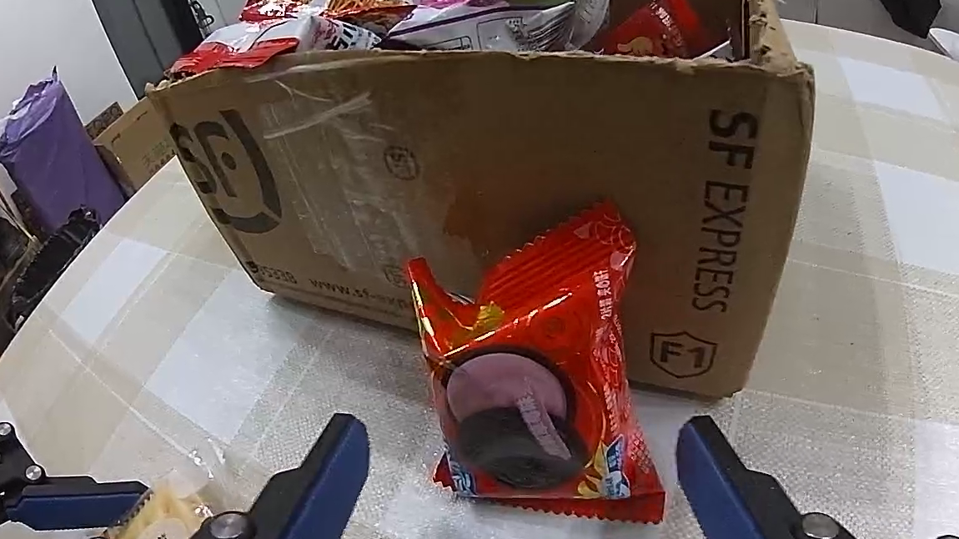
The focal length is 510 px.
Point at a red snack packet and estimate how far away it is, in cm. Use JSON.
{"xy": [531, 400], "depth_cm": 11.0}
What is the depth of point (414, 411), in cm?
16.4
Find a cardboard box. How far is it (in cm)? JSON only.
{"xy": [332, 166], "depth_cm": 12.8}
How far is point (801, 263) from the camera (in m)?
0.181
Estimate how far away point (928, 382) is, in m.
0.136
